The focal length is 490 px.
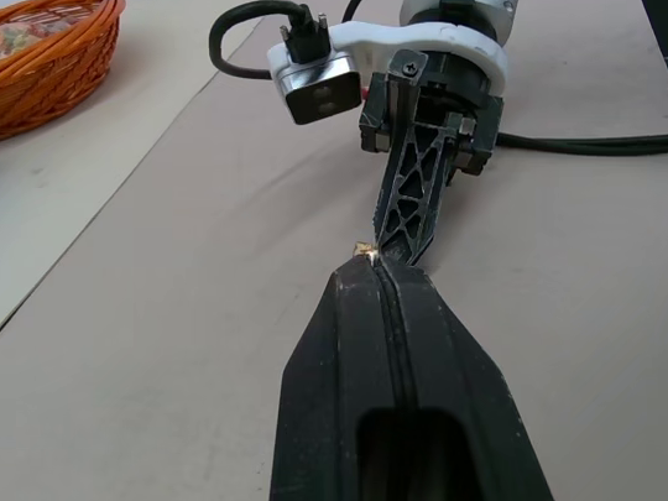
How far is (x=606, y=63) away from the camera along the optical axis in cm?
33.3

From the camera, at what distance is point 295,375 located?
0.07 m

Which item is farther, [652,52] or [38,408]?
[652,52]

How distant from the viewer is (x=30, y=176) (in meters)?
0.40

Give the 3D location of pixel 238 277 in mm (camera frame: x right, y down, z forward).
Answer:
(-52, 15, 265)

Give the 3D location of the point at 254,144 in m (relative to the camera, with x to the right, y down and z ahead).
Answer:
(-0.058, -0.078, 0.356)

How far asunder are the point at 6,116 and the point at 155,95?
133 mm

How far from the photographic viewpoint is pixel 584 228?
0.24 m

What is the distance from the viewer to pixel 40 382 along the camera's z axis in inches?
9.58

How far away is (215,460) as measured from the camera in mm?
195

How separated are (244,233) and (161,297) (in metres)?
0.06

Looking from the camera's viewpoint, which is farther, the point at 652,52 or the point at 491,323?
the point at 652,52

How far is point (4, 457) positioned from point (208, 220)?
6.26 inches

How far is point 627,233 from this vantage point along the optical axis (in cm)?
22.8

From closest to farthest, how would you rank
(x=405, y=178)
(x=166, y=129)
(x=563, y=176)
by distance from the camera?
(x=405, y=178)
(x=563, y=176)
(x=166, y=129)

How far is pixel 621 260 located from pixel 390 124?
122 mm

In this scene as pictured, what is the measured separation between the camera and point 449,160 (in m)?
0.23

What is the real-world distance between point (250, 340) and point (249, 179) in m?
0.13

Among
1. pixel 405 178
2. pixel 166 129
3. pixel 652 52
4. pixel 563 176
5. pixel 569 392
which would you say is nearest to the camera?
pixel 569 392

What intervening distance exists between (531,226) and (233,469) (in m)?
0.18

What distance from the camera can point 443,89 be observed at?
8.60 inches

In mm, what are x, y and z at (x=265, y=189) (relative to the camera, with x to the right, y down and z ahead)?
(-44, -39, 314)

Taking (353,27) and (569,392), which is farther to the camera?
(353,27)
